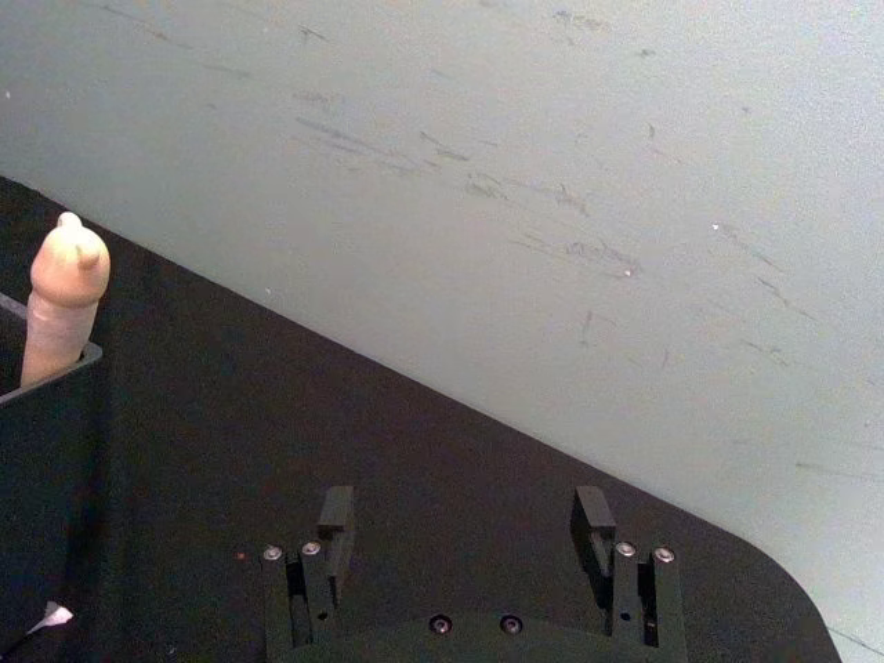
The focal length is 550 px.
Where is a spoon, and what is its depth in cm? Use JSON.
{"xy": [66, 290], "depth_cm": 14.0}
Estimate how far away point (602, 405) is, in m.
0.42
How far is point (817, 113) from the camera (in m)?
0.32
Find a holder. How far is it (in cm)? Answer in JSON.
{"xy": [50, 455], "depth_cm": 16.3}
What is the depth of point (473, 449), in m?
0.40
